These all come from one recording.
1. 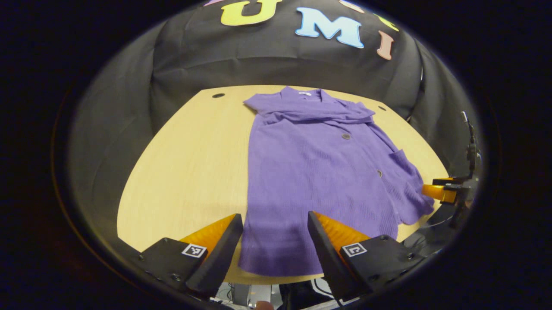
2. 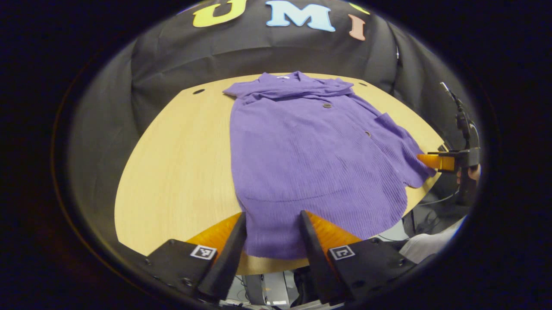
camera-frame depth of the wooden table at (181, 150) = 242 millimetres
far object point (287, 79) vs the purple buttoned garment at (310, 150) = Point (287, 79)
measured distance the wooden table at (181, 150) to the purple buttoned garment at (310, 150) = 258 millimetres
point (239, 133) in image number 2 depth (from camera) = 259 millimetres
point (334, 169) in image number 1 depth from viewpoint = 254 millimetres
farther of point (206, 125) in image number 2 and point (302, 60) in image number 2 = Point (302, 60) in image number 2
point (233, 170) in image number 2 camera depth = 202 millimetres
